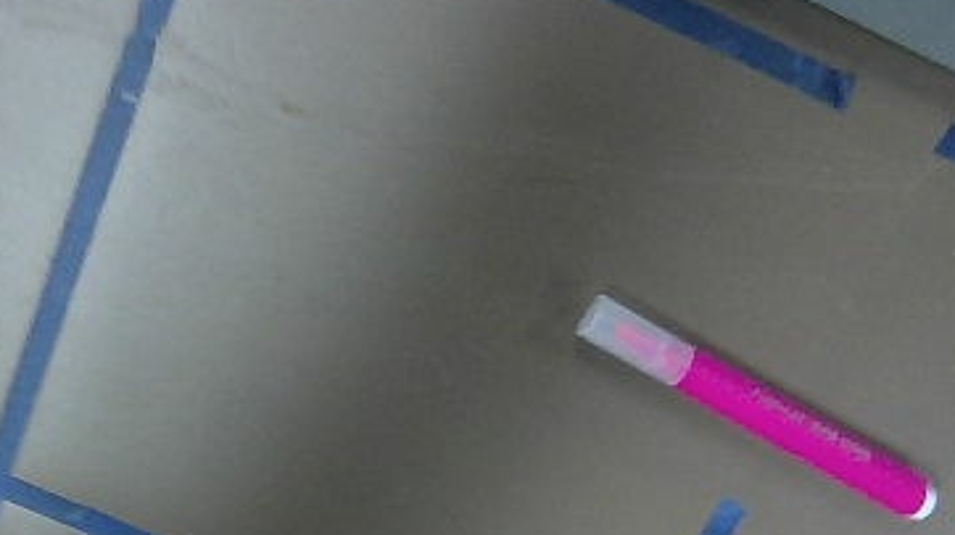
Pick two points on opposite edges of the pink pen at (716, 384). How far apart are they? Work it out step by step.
Actual size ≈ 13.6 cm
Edge pixels: (587, 312), (934, 506)
Size in the image = √((934 - 587)² + (506 - 312)²) = 398 px
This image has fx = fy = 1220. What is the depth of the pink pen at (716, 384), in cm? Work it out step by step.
Distance = focal length · actual size / size in the image = 1220 · 13.6 / 398 = 41.7 cm
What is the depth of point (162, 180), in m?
0.400
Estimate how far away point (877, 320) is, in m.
0.400
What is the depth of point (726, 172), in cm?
38.7
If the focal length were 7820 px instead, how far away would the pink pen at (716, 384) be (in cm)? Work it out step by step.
Distance = focal length · actual size / size in the image = 7820 · 13.6 / 398 = 267.2 cm
